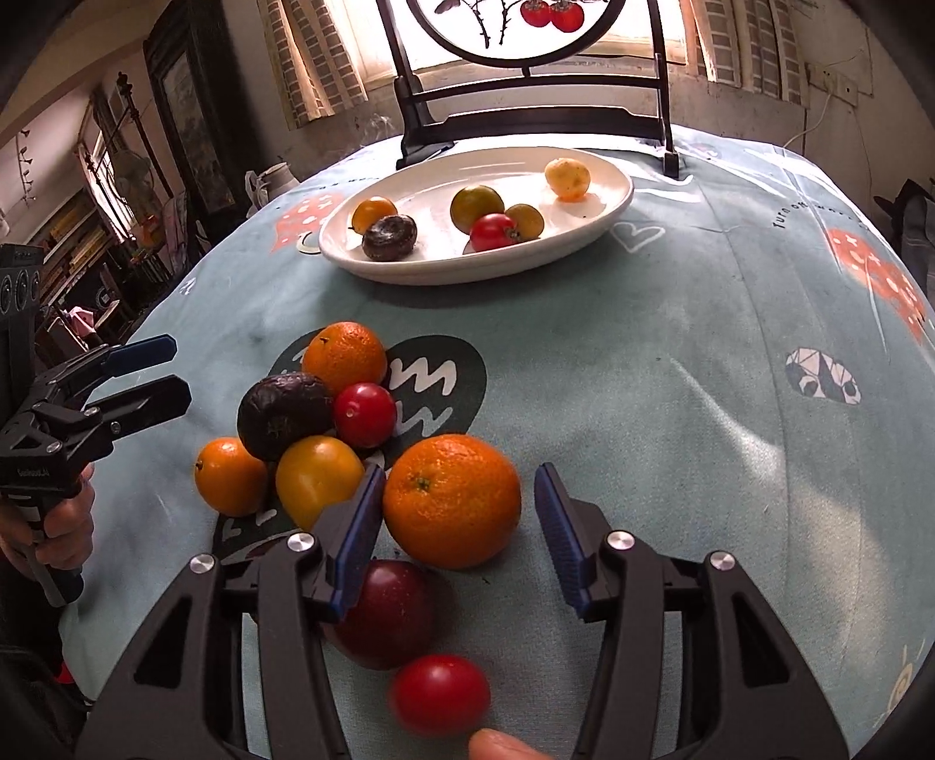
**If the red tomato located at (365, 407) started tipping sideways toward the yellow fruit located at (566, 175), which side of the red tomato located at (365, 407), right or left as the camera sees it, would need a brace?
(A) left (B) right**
B

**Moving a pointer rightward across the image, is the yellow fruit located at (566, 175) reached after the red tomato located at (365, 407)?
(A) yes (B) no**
A

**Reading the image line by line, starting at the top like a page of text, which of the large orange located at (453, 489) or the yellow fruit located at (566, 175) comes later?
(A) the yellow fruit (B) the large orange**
B

